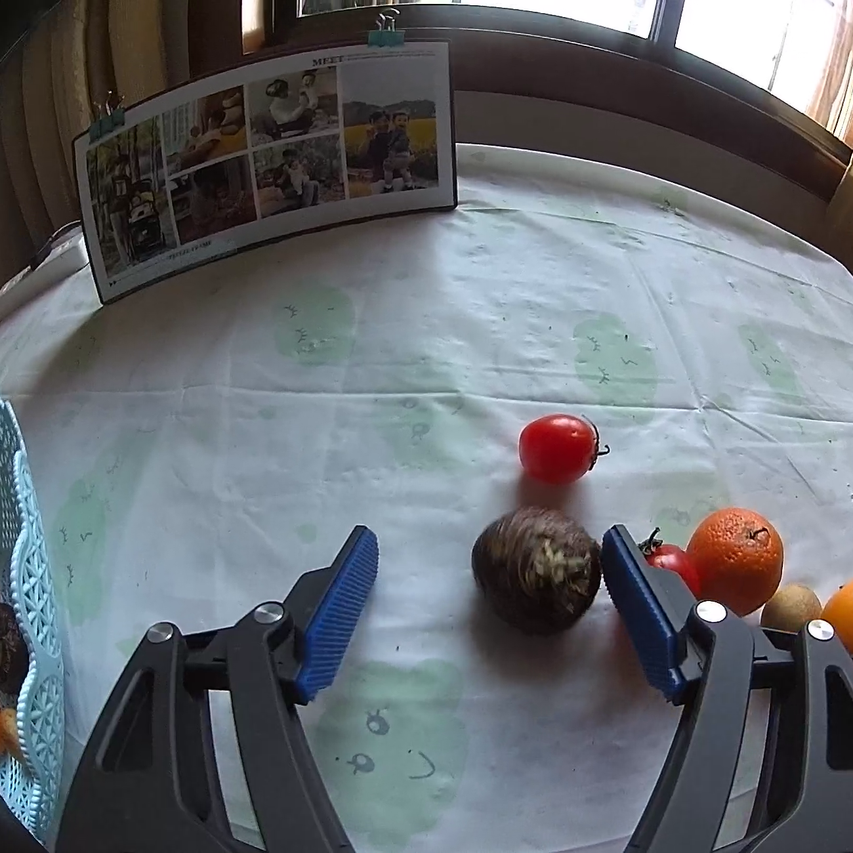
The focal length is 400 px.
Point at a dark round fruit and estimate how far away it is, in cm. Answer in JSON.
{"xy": [536, 563], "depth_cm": 10.6}
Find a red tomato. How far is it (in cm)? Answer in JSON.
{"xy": [558, 445], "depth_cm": 13.6}
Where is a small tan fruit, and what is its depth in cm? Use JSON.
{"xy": [794, 605], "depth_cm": 10.5}
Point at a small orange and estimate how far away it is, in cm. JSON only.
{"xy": [737, 549], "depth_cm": 10.8}
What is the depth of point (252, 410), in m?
0.153
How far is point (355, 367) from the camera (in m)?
0.172
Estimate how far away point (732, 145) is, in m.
0.500
